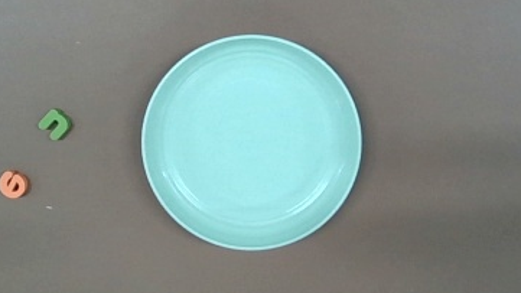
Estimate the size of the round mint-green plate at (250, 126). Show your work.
True size ≈ 19.8 cm
Edges: (142, 142), (361, 142)
Size in pixels = 361 − 142 = 219 px
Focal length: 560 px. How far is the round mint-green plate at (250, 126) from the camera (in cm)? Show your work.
Depth = focal length × true size ÷ size in pixels = 560 × 19.8 ÷ 219 = 50.6 cm
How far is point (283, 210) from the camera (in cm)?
53.2
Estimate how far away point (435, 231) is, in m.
0.541
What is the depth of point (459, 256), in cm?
54.5
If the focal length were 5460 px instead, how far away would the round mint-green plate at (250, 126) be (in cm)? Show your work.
Depth = focal length × true size ÷ size in pixels = 5460 × 19.8 ÷ 219 = 493.6 cm
